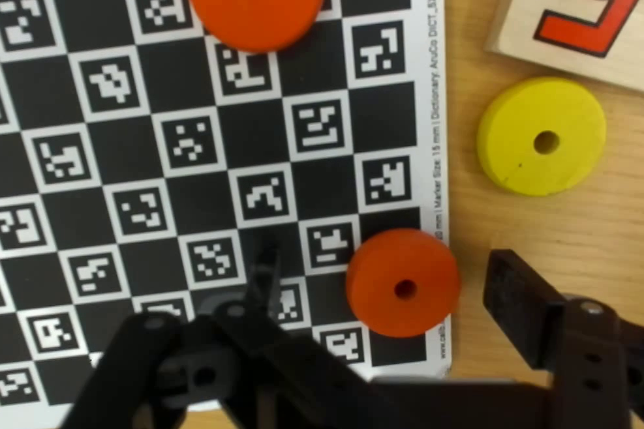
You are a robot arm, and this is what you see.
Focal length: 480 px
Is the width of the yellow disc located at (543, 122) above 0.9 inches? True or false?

True

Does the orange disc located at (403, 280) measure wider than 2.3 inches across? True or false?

False

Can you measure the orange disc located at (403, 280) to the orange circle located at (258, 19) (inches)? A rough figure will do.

4

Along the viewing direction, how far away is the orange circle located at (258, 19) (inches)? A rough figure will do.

5

